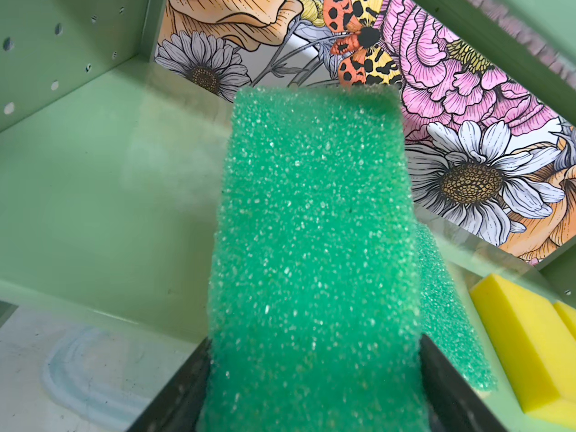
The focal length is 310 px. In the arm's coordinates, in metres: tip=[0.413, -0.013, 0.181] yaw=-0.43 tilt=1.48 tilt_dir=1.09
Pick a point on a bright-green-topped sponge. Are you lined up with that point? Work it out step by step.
Bright-green-topped sponge: pixel (312, 224)
Going straight down, the gripper lands at: (314, 357)
Error right in the image ≈ -0.016 m
Error up in the image ≈ 0.022 m
Image right, in the arm's axes = (cos(yaw), sin(yaw)) = (cos(-0.43), sin(-0.43)) = (0.909, -0.417)
Image up, in the arm's axes = (-sin(yaw), cos(yaw)) = (0.417, 0.909)
Move = error right * image right + error up * image up = -0.016 * (0.909, -0.417) + 0.022 * (0.417, 0.909) = (-0.005, 0.027) m
Target = tip + move = (0.413, -0.013) + (-0.005, 0.027) = (0.408, 0.014) m
Distance to move = sqrt((-0.005)^2 + 0.027^2) = 0.027 m
Lined up (within 0.02 m)? 0.027 >= 0.02, so no
